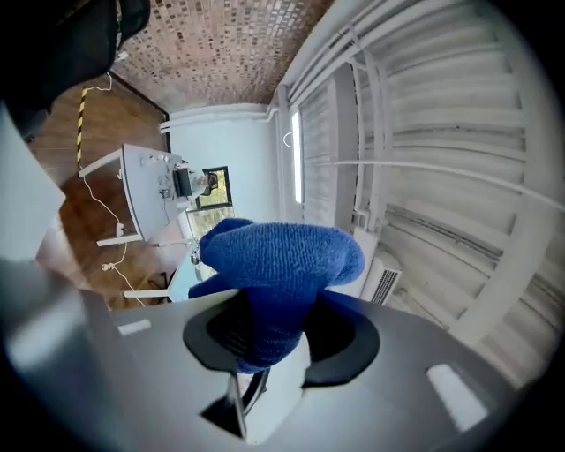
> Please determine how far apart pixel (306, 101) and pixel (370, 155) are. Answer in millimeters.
~1918 millimeters
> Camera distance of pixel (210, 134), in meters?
~2.313 meters
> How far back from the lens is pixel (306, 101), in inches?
~81.2 inches
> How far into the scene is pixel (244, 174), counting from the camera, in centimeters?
~282.9 centimeters
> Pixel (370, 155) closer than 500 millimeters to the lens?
no
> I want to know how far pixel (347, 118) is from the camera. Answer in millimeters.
~1169 millimeters
